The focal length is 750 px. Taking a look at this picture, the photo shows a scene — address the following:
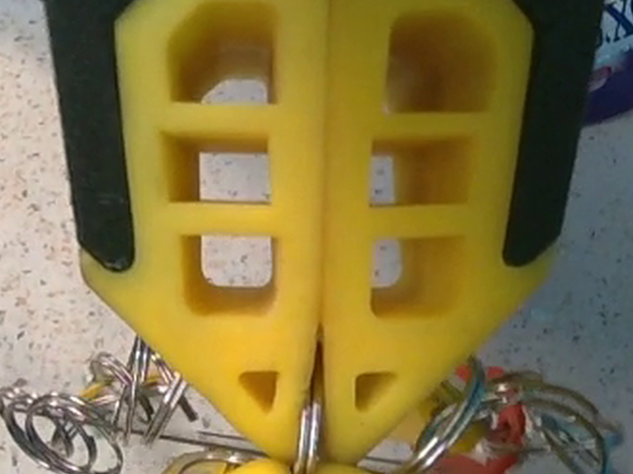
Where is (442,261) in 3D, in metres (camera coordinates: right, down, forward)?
(0.015, 0.003, 0.088)

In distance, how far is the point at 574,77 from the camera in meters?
0.076

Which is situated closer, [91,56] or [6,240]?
[91,56]

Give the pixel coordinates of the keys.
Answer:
(503, 428)

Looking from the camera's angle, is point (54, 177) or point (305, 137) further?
point (54, 177)

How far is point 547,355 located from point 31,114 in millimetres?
251

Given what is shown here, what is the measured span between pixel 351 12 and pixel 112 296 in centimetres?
3.9

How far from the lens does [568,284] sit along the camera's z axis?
0.352 metres

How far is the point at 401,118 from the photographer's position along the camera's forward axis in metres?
0.076

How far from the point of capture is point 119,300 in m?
0.082

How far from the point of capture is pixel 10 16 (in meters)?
0.340

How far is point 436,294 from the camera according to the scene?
0.089 metres

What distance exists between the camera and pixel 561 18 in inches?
2.90

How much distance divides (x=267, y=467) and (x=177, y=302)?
0.072ft

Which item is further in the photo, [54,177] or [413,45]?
[54,177]

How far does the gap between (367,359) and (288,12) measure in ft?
0.131

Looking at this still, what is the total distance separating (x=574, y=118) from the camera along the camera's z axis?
0.257 feet

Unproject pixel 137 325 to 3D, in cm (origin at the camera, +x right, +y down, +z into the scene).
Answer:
(-2.0, 1.0, 8.3)
